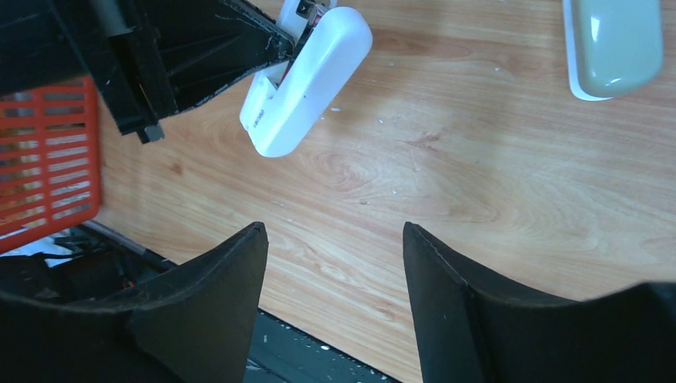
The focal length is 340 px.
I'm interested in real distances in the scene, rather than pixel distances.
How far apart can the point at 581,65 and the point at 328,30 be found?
0.395ft

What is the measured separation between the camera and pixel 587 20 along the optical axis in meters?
0.152

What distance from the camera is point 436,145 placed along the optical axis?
239 millimetres

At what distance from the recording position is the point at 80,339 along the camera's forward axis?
4.7 centimetres

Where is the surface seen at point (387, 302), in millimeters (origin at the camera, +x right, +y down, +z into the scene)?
(44, 93, 282)

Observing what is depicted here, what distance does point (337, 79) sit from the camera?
0.186 m

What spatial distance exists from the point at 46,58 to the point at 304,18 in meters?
0.117

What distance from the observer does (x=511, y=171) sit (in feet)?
0.725

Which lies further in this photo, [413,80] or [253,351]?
[253,351]

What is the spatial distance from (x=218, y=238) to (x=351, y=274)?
0.152 metres

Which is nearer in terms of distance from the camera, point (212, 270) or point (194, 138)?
point (212, 270)

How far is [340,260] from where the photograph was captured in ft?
0.966

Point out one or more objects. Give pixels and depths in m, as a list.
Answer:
- stapler (307,80): 0.182 m

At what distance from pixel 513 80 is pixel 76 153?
45.1cm

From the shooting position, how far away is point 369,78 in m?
0.250

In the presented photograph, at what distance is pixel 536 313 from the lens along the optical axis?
47mm

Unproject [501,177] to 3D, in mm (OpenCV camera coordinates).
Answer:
(110, -8, 224)

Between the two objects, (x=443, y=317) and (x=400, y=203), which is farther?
(x=400, y=203)
